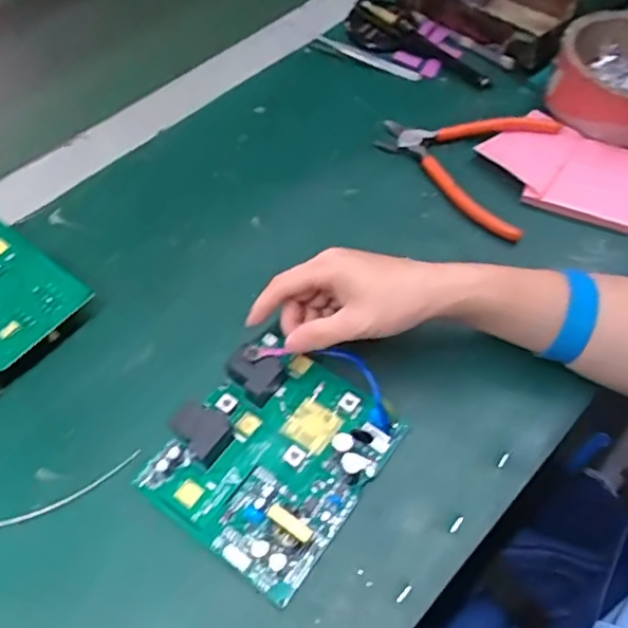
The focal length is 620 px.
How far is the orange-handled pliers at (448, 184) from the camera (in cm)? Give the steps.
Opposite edges: (383, 124), (560, 125)
Physical size parallel to the image plane ≈ 14.9 cm
Size in pixels = √((560 - 383)² + (125 - 124)²) = 177 px
Distance from the camera = focal length × physical size / size in pixels = 620 × 14.9 / 177 = 52.2 cm
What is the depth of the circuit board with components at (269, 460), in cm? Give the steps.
Opposite edges: (331, 369), (207, 547)
Physical size parallel to the image plane ≈ 12.9 cm
Size in pixels = √((331 - 207)² + (547 - 369)²) = 217 px
Distance from the camera = focal length × physical size / size in pixels = 620 × 12.9 / 217 = 36.9 cm
